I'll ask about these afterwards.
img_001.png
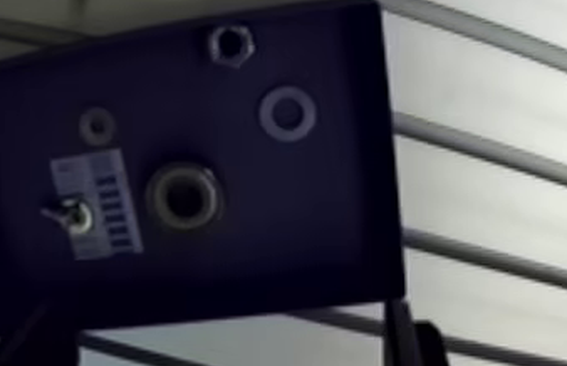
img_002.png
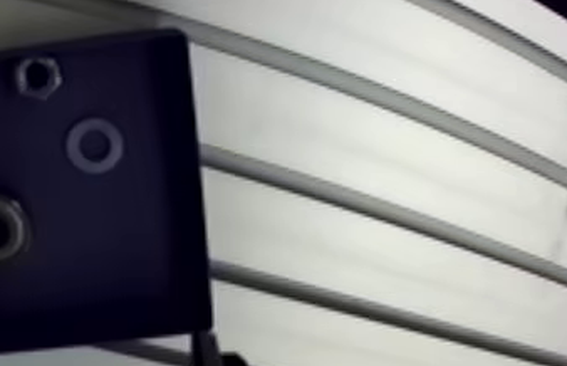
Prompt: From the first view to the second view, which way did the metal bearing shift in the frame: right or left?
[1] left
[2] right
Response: 1

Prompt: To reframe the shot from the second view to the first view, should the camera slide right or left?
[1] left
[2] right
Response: 1

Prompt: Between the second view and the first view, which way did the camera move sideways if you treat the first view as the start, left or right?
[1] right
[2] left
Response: 1

